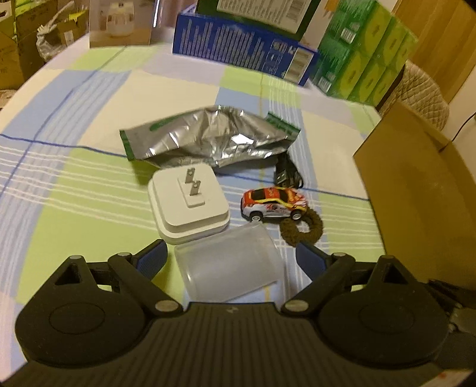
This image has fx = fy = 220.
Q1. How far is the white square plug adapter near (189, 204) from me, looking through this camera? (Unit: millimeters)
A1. 171 millimeters.

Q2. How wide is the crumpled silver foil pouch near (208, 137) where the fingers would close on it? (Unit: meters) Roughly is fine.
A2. 0.06 meters.

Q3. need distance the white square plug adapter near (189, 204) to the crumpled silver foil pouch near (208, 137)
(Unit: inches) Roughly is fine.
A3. 3 inches.

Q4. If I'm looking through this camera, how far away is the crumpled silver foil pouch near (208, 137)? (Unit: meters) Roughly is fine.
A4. 0.22 meters.

